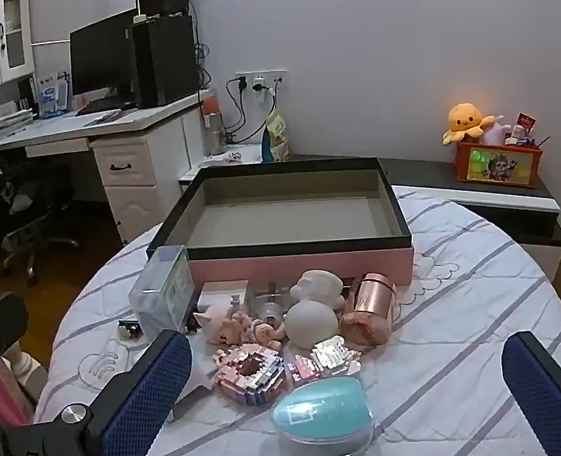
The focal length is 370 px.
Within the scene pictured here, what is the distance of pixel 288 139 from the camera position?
1.66 metres

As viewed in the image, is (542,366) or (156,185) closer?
(542,366)

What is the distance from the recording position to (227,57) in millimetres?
1558

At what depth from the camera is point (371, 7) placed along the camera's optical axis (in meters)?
1.26

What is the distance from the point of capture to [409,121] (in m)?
1.44

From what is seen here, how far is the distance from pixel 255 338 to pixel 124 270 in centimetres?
23.1

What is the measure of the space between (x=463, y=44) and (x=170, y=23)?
3.880 ft

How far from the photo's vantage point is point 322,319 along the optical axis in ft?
1.01

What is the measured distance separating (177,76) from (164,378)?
1.58 metres

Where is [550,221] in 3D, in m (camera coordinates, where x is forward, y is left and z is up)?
(1.069, -0.947, 0.023)

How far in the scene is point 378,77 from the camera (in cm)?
139.4

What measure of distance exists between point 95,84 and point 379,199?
1.74m

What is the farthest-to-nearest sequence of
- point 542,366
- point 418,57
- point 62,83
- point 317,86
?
point 62,83 → point 317,86 → point 418,57 → point 542,366

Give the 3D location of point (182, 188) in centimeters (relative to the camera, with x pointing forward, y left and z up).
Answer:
(151.9, 41.4, 16.1)

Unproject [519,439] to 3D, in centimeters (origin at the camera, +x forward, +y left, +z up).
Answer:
(19.3, -16.3, -15.4)

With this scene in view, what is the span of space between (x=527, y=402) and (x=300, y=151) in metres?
1.64

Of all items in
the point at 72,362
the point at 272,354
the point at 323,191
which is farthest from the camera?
the point at 323,191

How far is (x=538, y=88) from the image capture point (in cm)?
116.8

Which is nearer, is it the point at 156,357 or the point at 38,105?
the point at 156,357

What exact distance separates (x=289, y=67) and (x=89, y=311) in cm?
137.9

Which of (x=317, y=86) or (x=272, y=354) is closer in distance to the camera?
(x=272, y=354)

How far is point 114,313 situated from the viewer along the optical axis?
1.246ft

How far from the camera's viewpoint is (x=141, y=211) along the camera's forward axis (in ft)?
4.75
